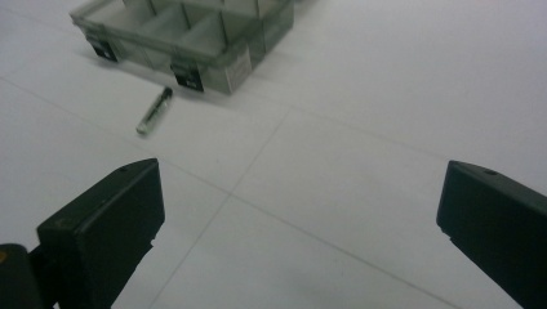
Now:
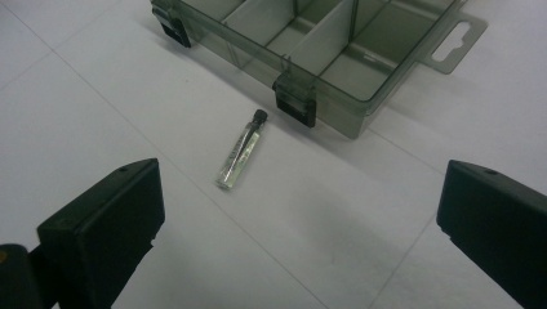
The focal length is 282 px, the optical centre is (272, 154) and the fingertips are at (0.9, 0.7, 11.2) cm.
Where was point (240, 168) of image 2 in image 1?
[154, 120]
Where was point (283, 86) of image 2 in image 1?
[176, 65]
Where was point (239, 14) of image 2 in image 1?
[146, 29]
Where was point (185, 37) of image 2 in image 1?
[112, 55]
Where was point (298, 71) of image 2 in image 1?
[184, 53]
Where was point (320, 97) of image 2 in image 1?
[200, 66]
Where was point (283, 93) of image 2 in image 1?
[177, 69]
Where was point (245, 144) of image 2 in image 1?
[157, 106]
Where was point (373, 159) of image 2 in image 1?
[243, 104]
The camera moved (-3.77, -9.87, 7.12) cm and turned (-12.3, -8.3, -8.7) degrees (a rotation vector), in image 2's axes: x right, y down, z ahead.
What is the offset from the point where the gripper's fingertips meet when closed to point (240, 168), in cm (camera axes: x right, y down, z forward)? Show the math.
Same point in image 1: (154, 120)
Lens distortion: small
With the camera's turn undone = (154, 120) rotated by (12.3, 8.3, 8.7) degrees = (205, 44)
Parallax in y = 44 - 168 = -124 px
Pixels from centre = 44 - 154 = -110 px
Depth = (focal length * move down - pixels from centre * move ahead) / parallax = (282 * (-9.87) - (-110) * 7.12) / (-124) = (-2783.34 - (-783.2)) / (-124) = -2000.14 / (-124) = 16.1 cm
Right of the camera = (x - centre x) * depth / focal length = (240 - 272) * 16.1 / 282 = -1.8 cm
Down from the camera = (y - centre y) * depth / focal length = (168 - 154) * 16.1 / 282 = 0.8 cm
Offset = (right, down, depth) - fingertips = (-1.8, 0.8, 16.1) - (0.9, 0.7, 11.2) = (-2.7, 0.1, 4.9) cm
Would the fingertips close on that exact spot? no
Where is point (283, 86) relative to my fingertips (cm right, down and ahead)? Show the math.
Same point in image 1: (176, 65)
Lens distortion: small
With the camera's turn undone = (176, 65) rotated by (12.3, 8.3, 8.7) degrees = (232, -15)
Parallax in y = -15 - 86 = -101 px
Pixels from centre = -15 - 154 = -169 px
Depth = (focal length * move down - pixels from centre * move ahead) / parallax = (282 * (-9.87) - (-169) * 7.12) / (-101) = (-2783.34 - (-1203.28)) / (-101) = -1580.06 / (-101) = 15.6 cm
Right of the camera = (x - centre x) * depth / focal length = (283 - 272) * 15.6 / 282 = 0.6 cm
Down from the camera = (y - centre y) * depth / focal length = (86 - 154) * 15.6 / 282 = -3.8 cm
Offset = (right, down, depth) - fingertips = (0.6, -3.8, 15.6) - (0.9, 0.7, 11.2) = (-0.3, -4.5, 4.4) cm
Would the fingertips close on that exact spot? no
